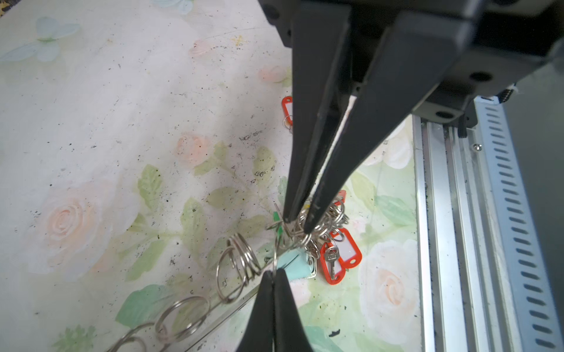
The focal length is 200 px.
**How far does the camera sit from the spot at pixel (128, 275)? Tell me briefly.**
Roughly 19.9 cm from the viewpoint.

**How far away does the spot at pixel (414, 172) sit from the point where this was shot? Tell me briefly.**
25.1 cm.

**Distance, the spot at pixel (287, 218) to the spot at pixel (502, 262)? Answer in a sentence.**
It's about 27.6 cm.

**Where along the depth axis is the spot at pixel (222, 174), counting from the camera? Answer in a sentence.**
The camera is 24.2 cm from the spot at pixel (222, 174).

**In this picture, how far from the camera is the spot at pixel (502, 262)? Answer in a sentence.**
It's about 21.1 cm away.

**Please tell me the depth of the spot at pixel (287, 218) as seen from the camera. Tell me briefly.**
9.0 cm.

